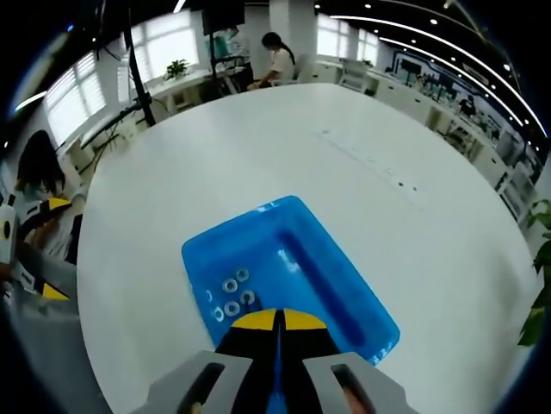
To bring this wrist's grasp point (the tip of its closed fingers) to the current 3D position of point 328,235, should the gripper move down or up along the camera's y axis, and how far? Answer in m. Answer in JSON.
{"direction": "up", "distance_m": 0.050}

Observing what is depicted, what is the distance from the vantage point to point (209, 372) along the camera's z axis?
48mm

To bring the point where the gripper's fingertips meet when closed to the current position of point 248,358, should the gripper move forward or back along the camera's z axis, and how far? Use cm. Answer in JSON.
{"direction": "back", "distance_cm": 6.4}

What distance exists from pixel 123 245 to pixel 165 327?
15.1 cm

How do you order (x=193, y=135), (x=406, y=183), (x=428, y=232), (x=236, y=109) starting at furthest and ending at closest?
(x=236, y=109), (x=193, y=135), (x=406, y=183), (x=428, y=232)

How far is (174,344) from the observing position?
0.14 m

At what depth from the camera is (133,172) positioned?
1.032 ft

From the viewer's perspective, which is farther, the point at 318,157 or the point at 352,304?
the point at 318,157

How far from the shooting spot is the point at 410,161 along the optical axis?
322mm

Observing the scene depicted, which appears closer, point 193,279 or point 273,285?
point 193,279

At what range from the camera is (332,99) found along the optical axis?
54.9 cm

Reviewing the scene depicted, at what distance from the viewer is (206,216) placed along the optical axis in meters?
0.23

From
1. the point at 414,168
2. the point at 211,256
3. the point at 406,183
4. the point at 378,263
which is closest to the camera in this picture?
the point at 211,256

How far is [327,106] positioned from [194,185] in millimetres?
485

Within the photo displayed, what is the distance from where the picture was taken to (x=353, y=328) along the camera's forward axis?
0.476 feet

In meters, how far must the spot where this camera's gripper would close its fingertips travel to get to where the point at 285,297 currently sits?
0.05

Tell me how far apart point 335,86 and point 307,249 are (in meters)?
0.95

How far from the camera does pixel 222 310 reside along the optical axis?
0.16m

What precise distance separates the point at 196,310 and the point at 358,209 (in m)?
0.24

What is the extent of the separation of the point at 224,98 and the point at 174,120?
21.8 cm

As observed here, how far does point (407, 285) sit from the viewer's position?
0.17m

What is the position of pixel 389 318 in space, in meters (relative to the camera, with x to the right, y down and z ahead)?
(0.088, 0.075, 0.109)

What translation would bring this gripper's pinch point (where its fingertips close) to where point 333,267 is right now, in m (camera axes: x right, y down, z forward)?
(0.048, -0.020, 0.034)

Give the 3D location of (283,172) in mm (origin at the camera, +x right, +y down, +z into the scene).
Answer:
(9, -80, 285)

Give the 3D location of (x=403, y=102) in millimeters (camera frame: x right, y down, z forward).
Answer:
(1542, -1474, 1472)

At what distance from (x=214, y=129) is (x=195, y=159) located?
0.431 feet
